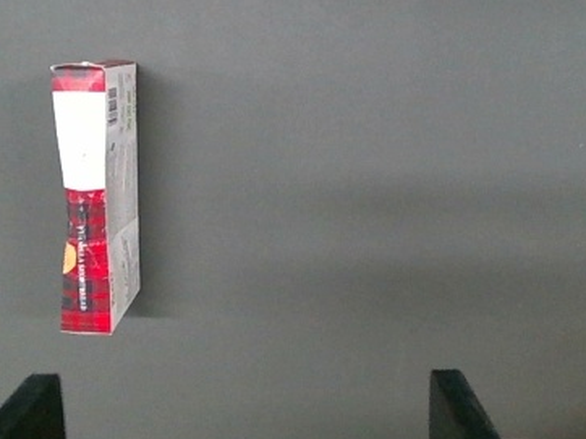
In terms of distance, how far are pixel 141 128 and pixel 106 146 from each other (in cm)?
9.0

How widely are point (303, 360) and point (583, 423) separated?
0.903 feet

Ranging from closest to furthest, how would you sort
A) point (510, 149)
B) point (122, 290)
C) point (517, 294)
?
1. point (122, 290)
2. point (510, 149)
3. point (517, 294)

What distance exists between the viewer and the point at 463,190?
54.8cm

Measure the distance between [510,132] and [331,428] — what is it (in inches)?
12.51

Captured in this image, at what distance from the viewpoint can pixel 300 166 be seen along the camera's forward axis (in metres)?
0.541

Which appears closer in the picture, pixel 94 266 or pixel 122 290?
pixel 94 266

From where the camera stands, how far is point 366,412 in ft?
1.971

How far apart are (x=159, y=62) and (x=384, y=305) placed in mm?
290

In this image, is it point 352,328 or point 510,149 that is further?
point 352,328

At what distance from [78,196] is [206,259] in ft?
0.457

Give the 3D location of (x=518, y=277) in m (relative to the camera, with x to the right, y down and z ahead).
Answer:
(0.203, 0.052, 0.569)

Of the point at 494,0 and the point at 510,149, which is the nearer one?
the point at 494,0

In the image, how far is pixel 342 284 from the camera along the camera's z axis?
56.8cm

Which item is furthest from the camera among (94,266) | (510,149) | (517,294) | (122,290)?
(517,294)

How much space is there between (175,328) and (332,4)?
0.316 metres

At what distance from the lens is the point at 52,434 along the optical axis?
13.7 centimetres

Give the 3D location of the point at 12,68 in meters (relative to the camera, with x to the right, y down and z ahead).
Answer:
(-0.234, -0.126, 0.512)

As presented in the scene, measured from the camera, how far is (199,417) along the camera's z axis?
0.599 metres

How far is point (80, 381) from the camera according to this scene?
597mm

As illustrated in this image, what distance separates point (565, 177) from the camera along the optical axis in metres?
0.546

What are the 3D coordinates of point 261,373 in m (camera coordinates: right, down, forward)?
(-0.029, 0.141, 0.587)

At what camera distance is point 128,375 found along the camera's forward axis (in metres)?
0.587
